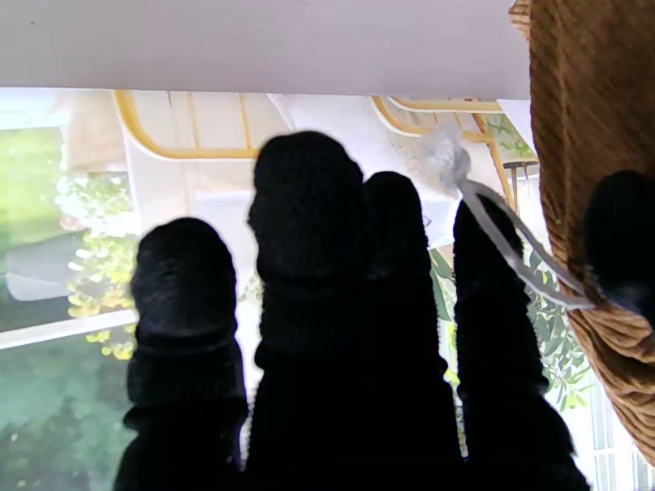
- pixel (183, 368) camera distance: 9.7 centimeters
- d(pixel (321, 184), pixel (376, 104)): 51.0 centimeters
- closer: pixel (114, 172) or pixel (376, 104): pixel (114, 172)
